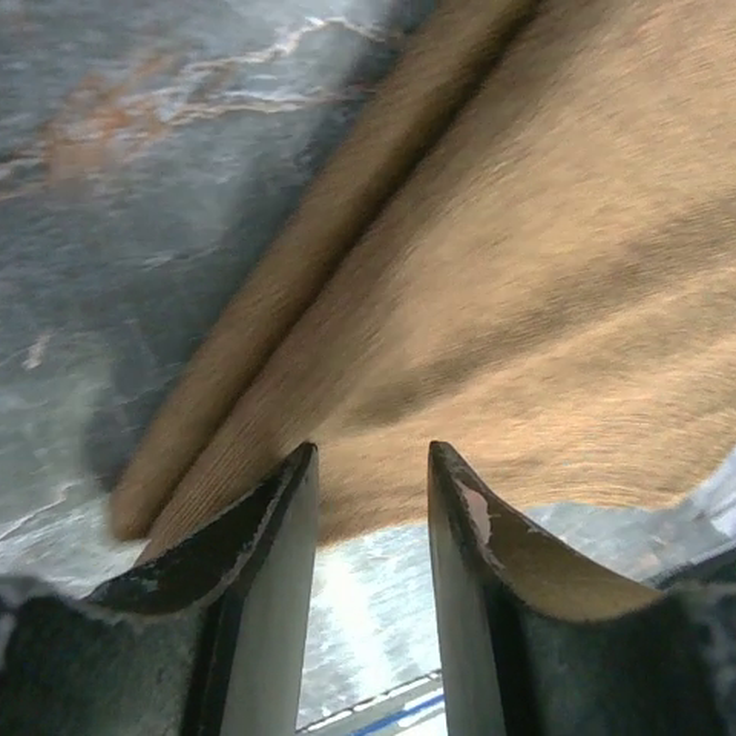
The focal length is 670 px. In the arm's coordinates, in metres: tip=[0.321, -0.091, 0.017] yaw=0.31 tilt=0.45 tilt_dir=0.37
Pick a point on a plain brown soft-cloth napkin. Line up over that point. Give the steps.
Plain brown soft-cloth napkin: at (707, 164)
Spot straight below the gripper: (358, 435)
Offset right in the image ~ 0.081 m
Offset up in the image ~ 0.049 m
Image right, in the arm's axes = (cos(yaw), sin(yaw)) = (cos(0.31), sin(0.31)) = (0.952, 0.305)
Image up, in the arm's axes = (-sin(yaw), cos(yaw)) = (-0.305, 0.952)
Move = offset right * image right + offset up * image up = 0.081 * (0.952, 0.305) + 0.049 * (-0.305, 0.952) = (0.062, 0.071) m
Goal = tip + move = (0.321, -0.091) + (0.062, 0.071) = (0.383, -0.020) m
Length of the move = sqrt(0.062**2 + 0.071**2) = 0.094 m
Lined up before moving (within 0.02 m)? 0.094 >= 0.02, so no
